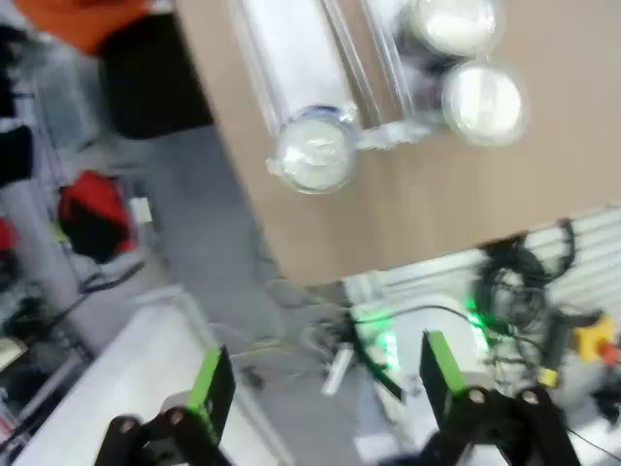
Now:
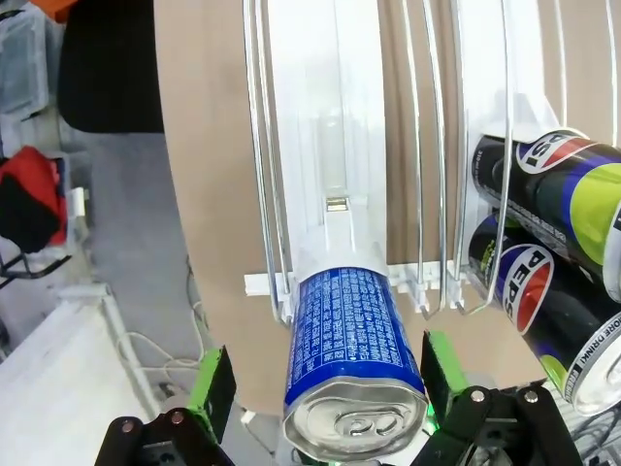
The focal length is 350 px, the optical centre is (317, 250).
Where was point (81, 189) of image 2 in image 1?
[145, 199]
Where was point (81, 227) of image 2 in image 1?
[149, 233]
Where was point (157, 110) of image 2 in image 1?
[198, 107]
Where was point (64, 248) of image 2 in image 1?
[136, 253]
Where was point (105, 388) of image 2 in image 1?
[191, 378]
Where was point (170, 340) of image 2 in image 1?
[247, 323]
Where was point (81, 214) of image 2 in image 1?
[149, 220]
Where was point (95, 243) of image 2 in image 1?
[165, 245]
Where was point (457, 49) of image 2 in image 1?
out of view
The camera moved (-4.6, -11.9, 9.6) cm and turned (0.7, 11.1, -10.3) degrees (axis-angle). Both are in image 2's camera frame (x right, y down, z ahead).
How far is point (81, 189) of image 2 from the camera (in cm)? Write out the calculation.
Same point in image 1: (145, 199)
Lens distortion: too large to triangulate
Depth by eye ≈ 103.2 cm
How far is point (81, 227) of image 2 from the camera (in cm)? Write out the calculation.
Same point in image 1: (149, 233)
Lens distortion: too large to triangulate
Depth by eye ≈ 109.9 cm
